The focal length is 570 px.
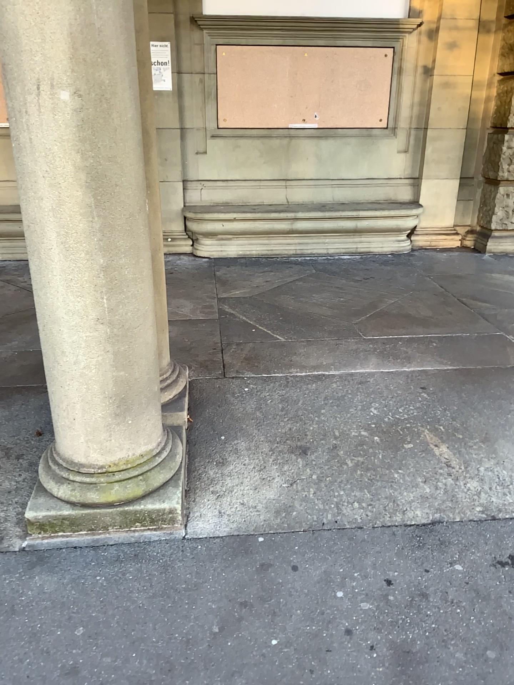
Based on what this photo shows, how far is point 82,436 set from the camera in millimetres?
2092

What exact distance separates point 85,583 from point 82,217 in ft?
4.01

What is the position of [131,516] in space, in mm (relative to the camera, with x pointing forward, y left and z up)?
(2131, 469, -683)

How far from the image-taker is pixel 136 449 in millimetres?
2156

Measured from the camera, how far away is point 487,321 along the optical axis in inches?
163

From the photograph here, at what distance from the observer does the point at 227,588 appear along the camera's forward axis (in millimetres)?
1904

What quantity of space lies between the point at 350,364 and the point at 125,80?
224 centimetres

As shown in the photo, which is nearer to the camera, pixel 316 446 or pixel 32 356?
pixel 316 446

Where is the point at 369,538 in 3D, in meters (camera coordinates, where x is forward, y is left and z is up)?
(2.12, -0.42, -0.76)

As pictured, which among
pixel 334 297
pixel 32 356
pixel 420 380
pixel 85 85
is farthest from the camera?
pixel 334 297

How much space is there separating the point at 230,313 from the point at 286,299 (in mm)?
543

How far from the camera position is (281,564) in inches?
78.8

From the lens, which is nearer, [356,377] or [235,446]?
[235,446]

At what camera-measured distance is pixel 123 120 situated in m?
1.75

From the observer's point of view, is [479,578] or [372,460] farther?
[372,460]

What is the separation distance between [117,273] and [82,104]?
53cm

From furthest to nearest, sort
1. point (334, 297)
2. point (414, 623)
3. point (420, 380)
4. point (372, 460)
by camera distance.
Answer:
point (334, 297) > point (420, 380) > point (372, 460) > point (414, 623)

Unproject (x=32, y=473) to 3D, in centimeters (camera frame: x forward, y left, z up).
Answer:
(252, 100, -62)

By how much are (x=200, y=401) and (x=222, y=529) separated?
1.00m

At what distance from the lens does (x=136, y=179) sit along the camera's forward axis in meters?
1.87

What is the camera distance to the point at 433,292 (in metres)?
4.77

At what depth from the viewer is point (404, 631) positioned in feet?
5.75

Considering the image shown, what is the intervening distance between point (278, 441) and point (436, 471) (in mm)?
727
